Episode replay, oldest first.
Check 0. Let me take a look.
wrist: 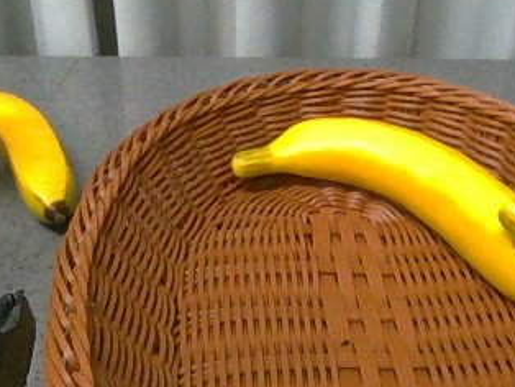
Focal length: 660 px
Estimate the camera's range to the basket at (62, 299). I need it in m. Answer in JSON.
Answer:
{"estimate_m": 0.239}
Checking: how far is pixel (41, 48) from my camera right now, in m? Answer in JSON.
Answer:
{"estimate_m": 0.631}
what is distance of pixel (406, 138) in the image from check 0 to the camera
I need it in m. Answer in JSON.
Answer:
{"estimate_m": 0.370}
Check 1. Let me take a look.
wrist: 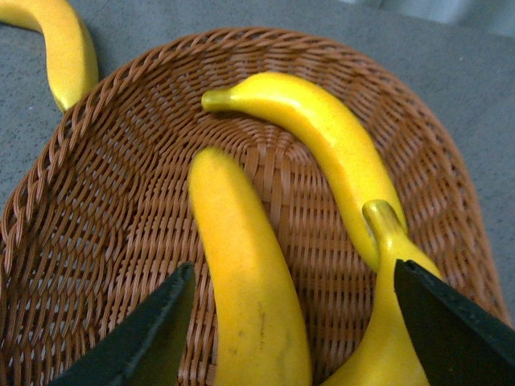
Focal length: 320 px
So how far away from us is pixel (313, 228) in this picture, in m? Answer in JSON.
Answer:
{"estimate_m": 0.232}
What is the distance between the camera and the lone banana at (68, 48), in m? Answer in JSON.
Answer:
{"estimate_m": 0.263}
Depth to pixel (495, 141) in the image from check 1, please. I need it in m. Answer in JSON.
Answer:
{"estimate_m": 0.308}
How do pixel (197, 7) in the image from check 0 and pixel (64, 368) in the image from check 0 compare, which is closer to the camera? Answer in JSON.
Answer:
{"estimate": "pixel (64, 368) in the image from check 0"}
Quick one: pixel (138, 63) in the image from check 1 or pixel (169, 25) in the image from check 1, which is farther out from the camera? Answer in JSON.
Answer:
{"estimate": "pixel (169, 25) in the image from check 1"}
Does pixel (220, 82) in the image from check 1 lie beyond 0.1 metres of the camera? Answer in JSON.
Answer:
{"estimate": true}
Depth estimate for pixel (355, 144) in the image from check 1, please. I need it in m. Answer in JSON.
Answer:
{"estimate_m": 0.223}
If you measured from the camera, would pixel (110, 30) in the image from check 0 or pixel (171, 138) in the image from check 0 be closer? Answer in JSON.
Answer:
{"estimate": "pixel (171, 138) in the image from check 0"}
